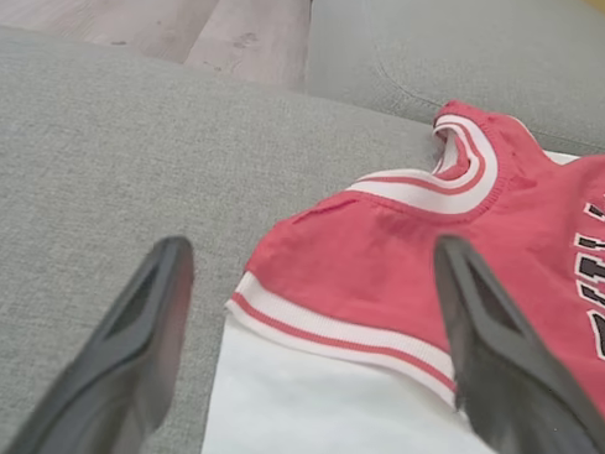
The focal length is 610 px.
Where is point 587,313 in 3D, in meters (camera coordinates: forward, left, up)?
(0.251, -0.119, -0.036)

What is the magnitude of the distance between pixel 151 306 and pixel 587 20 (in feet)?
3.575

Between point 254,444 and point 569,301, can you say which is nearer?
point 254,444

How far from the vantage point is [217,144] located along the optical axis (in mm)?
316

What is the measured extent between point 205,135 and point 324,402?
0.590 ft

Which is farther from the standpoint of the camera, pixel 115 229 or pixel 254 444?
pixel 115 229

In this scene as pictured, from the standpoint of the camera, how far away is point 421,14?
29.67 inches

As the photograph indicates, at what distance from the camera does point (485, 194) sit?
29.2cm

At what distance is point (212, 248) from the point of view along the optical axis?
9.63 inches

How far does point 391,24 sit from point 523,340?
0.709 m

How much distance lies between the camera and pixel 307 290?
222mm

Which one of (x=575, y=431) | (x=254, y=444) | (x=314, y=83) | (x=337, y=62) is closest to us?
(x=575, y=431)

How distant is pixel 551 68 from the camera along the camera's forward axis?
26.54 inches

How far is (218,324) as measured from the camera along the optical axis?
0.213 metres

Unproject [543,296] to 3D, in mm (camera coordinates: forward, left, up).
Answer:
(251, -101, -29)

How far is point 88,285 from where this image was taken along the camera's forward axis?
214mm

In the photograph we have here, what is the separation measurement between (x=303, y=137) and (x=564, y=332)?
0.179 m

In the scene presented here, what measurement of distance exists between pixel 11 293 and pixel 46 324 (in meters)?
0.019

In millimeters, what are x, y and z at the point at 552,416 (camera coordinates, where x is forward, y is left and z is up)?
(69, -29, -22)

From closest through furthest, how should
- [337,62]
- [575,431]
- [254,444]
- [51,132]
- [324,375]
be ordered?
[575,431] < [254,444] < [324,375] < [51,132] < [337,62]

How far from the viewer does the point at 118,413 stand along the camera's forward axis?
7.5cm

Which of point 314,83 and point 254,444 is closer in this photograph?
point 254,444

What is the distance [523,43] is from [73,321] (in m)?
0.673
